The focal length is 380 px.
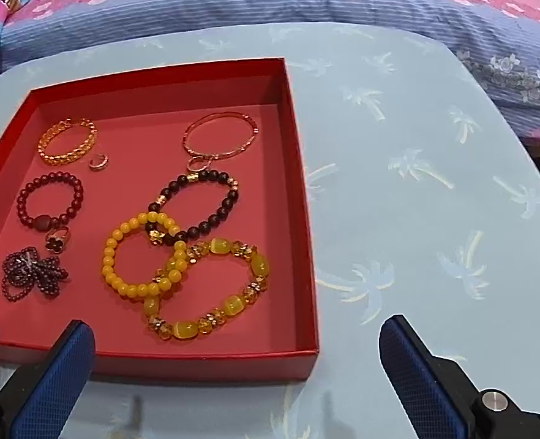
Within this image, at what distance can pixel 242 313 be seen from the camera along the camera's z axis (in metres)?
0.216

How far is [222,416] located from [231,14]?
0.498 meters

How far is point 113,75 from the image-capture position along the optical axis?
11.74 inches

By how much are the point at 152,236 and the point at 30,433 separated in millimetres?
188

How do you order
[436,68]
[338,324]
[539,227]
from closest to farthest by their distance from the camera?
1. [338,324]
2. [539,227]
3. [436,68]

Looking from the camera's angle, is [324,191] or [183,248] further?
[324,191]

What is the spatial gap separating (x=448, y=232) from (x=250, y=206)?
0.466 feet

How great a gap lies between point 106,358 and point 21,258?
13.4 centimetres

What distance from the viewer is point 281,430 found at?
175 mm

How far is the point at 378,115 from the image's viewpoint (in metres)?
0.327

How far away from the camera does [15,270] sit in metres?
0.227

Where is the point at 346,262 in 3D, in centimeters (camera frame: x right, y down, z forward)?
(4.9, 2.7, 23.6)

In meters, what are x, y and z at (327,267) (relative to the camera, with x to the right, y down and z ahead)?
(0.036, 0.030, 0.235)

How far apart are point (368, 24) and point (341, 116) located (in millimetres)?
259

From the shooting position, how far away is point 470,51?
481 millimetres

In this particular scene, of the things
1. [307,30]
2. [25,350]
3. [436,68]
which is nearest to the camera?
[25,350]

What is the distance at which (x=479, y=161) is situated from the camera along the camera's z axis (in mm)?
291

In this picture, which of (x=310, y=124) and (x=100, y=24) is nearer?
(x=310, y=124)

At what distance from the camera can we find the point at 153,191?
276mm

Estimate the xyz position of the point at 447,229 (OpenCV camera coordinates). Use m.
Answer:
(0.127, 0.007, 0.250)

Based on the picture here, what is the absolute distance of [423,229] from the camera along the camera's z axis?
0.251 meters

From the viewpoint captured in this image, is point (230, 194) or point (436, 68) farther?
point (436, 68)

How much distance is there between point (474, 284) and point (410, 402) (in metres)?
0.163
